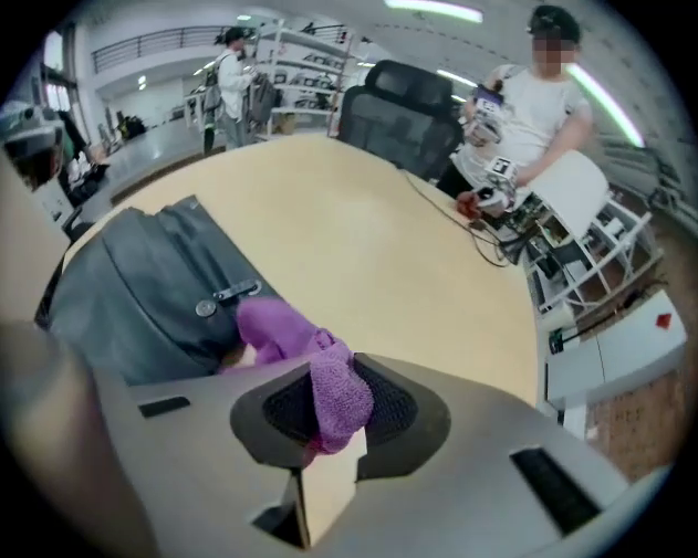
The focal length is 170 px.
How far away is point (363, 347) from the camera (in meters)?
0.181

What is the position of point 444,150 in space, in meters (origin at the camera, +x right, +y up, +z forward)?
(0.366, 0.488, 0.494)

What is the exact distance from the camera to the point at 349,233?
277mm

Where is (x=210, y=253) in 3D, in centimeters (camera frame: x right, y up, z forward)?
(-17.6, 3.2, 17.5)

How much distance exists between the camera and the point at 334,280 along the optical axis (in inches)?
8.70

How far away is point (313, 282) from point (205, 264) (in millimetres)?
138

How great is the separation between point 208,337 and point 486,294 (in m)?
0.432

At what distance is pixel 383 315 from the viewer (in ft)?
0.686

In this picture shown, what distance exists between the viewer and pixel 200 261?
16.5cm

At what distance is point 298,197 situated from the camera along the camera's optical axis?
30.6 cm

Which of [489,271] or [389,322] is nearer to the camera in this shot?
[389,322]

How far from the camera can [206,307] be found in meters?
0.128

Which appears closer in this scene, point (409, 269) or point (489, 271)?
point (409, 269)

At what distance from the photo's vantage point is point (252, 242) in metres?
0.222

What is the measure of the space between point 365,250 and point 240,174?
35.9 cm

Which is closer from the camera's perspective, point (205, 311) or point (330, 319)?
point (205, 311)

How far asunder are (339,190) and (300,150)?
0.286 meters

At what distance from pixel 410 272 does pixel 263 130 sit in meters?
3.501

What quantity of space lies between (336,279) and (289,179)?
28.6 cm

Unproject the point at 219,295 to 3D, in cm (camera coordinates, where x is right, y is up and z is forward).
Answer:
(-13.2, -1.8, 14.6)

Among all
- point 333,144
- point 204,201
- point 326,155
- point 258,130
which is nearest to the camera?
point 204,201

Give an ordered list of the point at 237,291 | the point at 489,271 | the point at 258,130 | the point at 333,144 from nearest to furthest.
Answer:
the point at 237,291, the point at 489,271, the point at 333,144, the point at 258,130

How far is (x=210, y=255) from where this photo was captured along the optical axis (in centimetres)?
17.4
